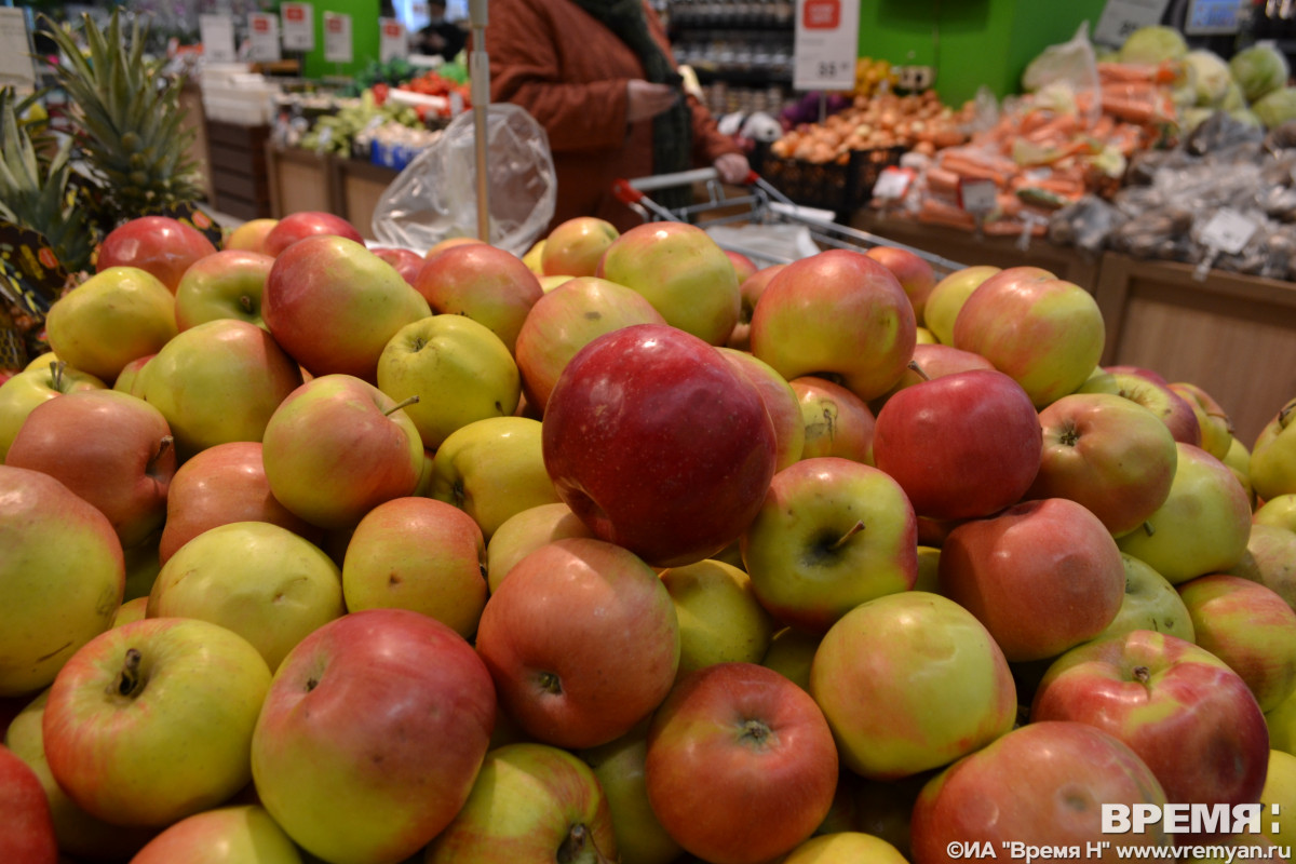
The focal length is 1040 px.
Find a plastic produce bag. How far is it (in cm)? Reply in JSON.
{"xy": [455, 186], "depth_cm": 90.8}
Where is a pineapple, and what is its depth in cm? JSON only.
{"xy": [125, 121], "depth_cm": 79.8}
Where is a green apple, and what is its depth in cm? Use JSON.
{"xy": [156, 719], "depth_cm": 33.0}
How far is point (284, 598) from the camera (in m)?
0.372
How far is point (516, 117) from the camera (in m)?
0.861
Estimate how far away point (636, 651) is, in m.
0.345
